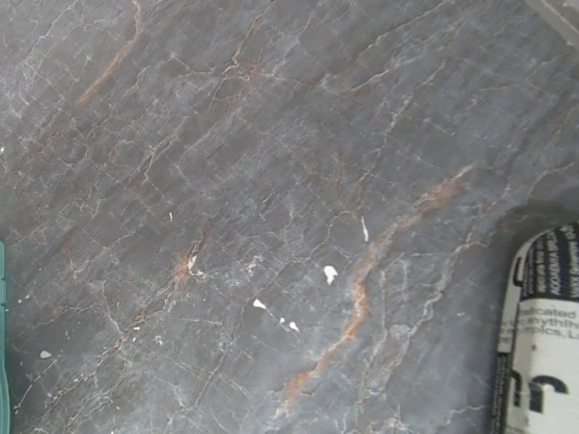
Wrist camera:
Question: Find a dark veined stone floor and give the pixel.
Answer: [240, 148]

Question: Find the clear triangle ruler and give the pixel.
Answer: not in frame

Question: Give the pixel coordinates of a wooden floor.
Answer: wooden floor not visible

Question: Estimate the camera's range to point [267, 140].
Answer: 277 mm

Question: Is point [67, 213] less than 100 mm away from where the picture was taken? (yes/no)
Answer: no

